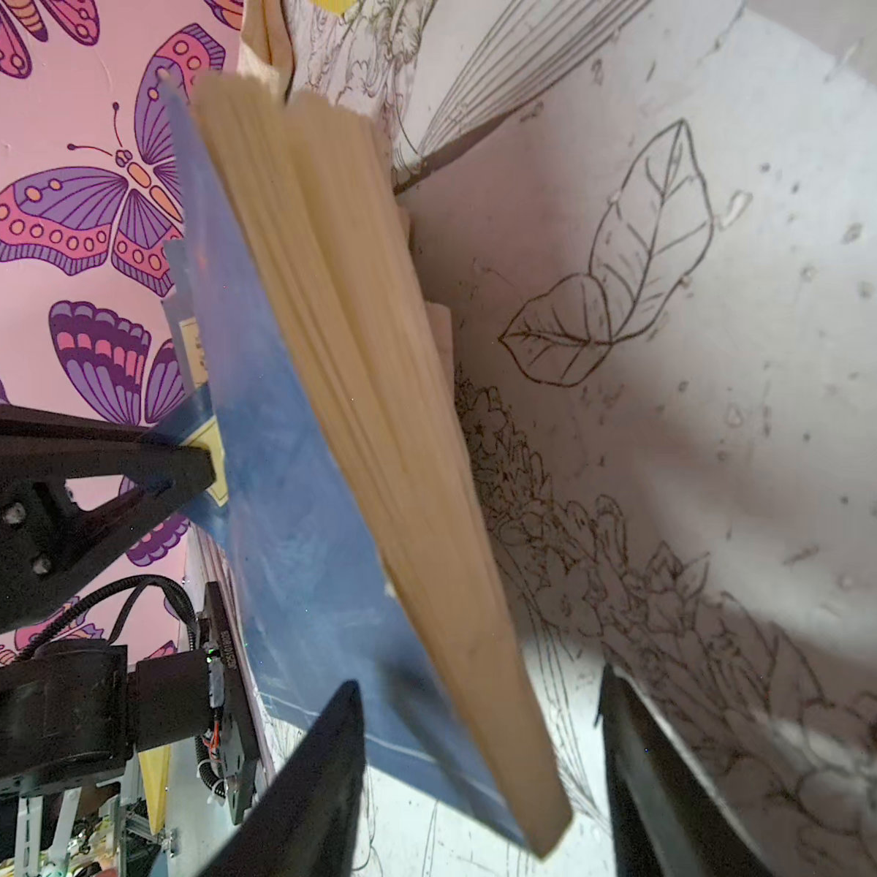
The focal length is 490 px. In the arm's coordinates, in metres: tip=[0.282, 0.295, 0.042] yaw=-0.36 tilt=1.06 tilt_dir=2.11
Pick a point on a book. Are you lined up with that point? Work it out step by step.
Book: at (313, 239)
Where the gripper would land if lowered vertically: (473, 708)
Error right in the image: about -0.004 m
Error up in the image: about 0.081 m
Image right, in the arm's axes = (cos(yaw), sin(yaw)) = (cos(-0.36), sin(-0.36)) = (0.936, -0.352)
Image up, in the arm's axes = (-sin(yaw), cos(yaw)) = (0.352, 0.936)
Move = error right * image right + error up * image up = -0.004 * (0.936, -0.352) + 0.081 * (0.352, 0.936) = (0.025, 0.077) m
Goal = tip + move = (0.282, 0.295) + (0.025, 0.077) = (0.307, 0.372) m
Distance to move = sqrt(0.025^2 + 0.077^2) = 0.081 m
Lined up (within 0.02 m)? 0.081 >= 0.02, so no
